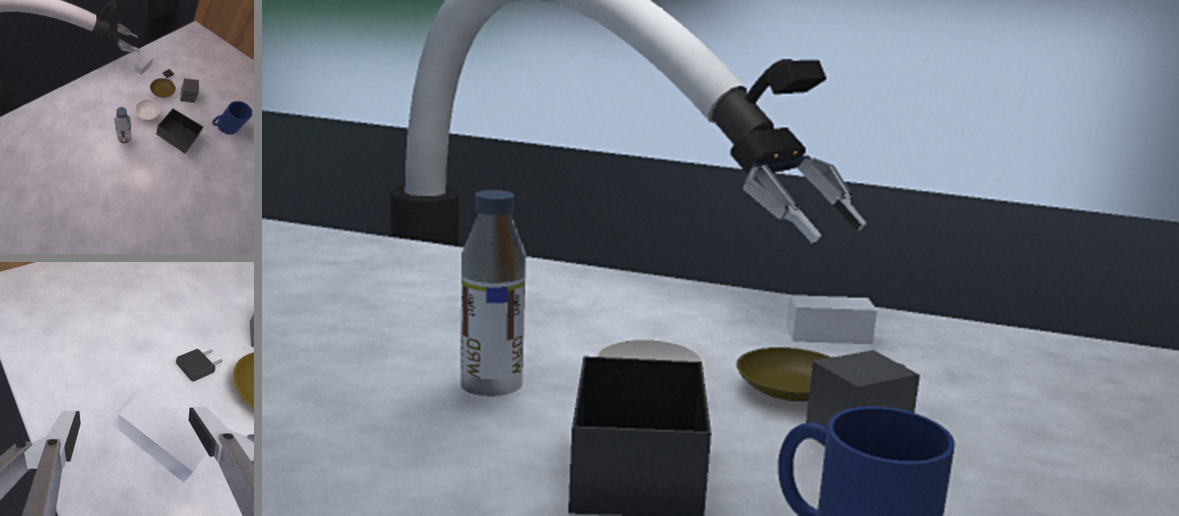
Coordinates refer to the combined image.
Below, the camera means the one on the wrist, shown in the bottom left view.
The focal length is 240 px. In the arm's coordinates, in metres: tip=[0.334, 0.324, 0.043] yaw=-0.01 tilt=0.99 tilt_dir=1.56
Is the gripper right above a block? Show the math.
Block: at (162, 435)
Spot straight below the gripper: (130, 463)
Gap right in the image ≈ 0.029 m
Gap up in the image ≈ 0.013 m
Image right, in the arm's axes = (cos(yaw), sin(yaw)) = (cos(-0.01), sin(-0.01)) = (1.000, -0.010)
Image up, in the arm's axes = (-sin(yaw), cos(yaw)) = (0.010, 1.000)
Move = gap right * image right + gap up * image up = 0.029 * (1.000, -0.010) + 0.013 * (0.010, 1.000) = (0.029, 0.013) m
Target = tip + move = (0.334, 0.324) + (0.029, 0.013) = (0.363, 0.337) m
Distance to move = sqrt(0.029^2 + 0.013^2) = 0.032 m
Lined up (within 0.02 m)? 0.032 >= 0.02, so no
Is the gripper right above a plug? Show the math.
Plug: at (196, 364)
Spot straight below the gripper: (130, 463)
Gap right in the image ≈ 0.086 m
Gap up in the image ≈ 0.114 m
Image right, in the arm's axes = (cos(yaw), sin(yaw)) = (cos(-0.01), sin(-0.01)) = (1.000, -0.010)
Image up, in the arm's axes = (-sin(yaw), cos(yaw)) = (0.010, 1.000)
Move = gap right * image right + gap up * image up = 0.086 * (1.000, -0.010) + 0.114 * (0.010, 1.000) = (0.087, 0.113) m
Target = tip + move = (0.334, 0.324) + (0.087, 0.113) = (0.421, 0.437) m
Distance to move = sqrt(0.087^2 + 0.113^2) = 0.143 m
Lined up (within 0.02 m)? 0.143 >= 0.02, so no
